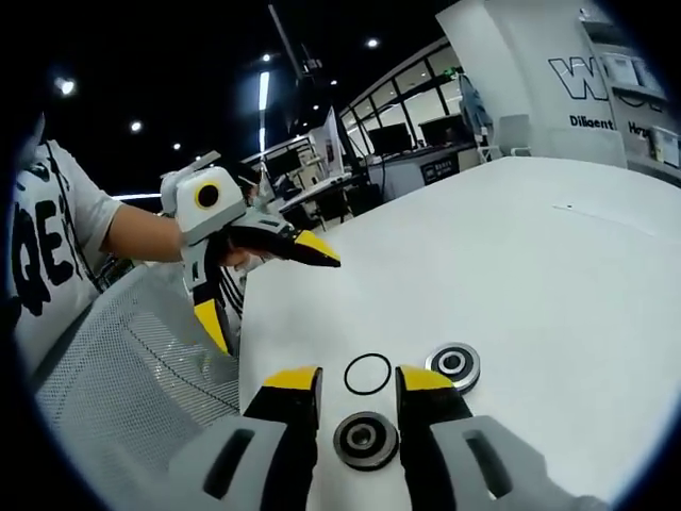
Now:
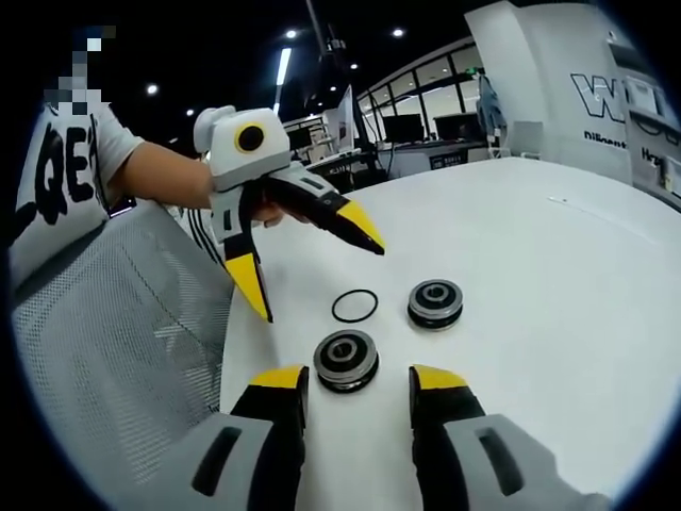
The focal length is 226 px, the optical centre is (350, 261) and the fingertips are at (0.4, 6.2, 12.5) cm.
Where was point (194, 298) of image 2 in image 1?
[204, 358]
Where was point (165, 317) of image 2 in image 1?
[178, 383]
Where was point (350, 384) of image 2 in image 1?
[371, 466]
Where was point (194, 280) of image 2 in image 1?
[200, 337]
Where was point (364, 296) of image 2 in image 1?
[376, 361]
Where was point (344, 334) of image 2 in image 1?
[361, 417]
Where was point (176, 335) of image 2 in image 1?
[193, 400]
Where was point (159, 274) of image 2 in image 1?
[163, 339]
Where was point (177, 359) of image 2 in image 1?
[198, 421]
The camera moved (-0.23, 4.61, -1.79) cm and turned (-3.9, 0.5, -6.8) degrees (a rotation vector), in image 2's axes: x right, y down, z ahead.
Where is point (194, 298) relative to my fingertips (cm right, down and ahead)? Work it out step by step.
Match in image 1: (204, 358)
Lens distortion: too large to triangulate
Depth by eye: about 22.3 cm
Right of the camera: about -18.9 cm
Down from the camera: about 4.5 cm
From the fingertips = (right, down, depth) - fingertips = (-18.9, 4.5, 22.3) - (0.4, 6.2, 12.5) = (-19.3, -1.7, 9.8) cm
If I closed now, would that point be between the fingertips? no
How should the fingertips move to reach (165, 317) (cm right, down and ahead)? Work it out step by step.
Match in image 1: (178, 383)
Lens distortion: too large to triangulate
Depth by eye: about 16.5 cm
Right of the camera: about -18.6 cm
Down from the camera: about 5.7 cm
From the fingertips = (right, down, depth) - fingertips = (-18.6, 5.7, 16.5) - (0.4, 6.2, 12.5) = (-19.0, -0.5, 4.0) cm
If I closed now, would that point be between the fingertips? no
